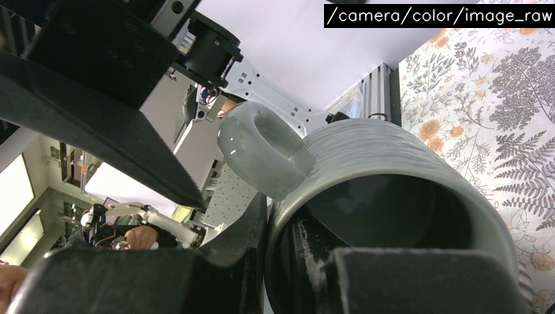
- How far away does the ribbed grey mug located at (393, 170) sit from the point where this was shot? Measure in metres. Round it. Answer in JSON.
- {"result_m": 0.09}
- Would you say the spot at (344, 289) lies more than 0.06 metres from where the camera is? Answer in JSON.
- {"result": false}
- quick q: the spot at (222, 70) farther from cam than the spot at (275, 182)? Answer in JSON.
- {"result": true}
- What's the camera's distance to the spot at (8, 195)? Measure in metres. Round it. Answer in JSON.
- {"result_m": 3.85}
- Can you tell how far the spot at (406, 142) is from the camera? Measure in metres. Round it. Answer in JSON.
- {"result_m": 0.12}
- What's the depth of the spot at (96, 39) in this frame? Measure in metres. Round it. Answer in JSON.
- {"result_m": 0.12}
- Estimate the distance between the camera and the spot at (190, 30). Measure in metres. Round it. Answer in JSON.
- {"result_m": 0.41}
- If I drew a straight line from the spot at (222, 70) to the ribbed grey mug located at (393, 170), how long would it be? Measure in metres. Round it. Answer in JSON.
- {"result_m": 0.39}
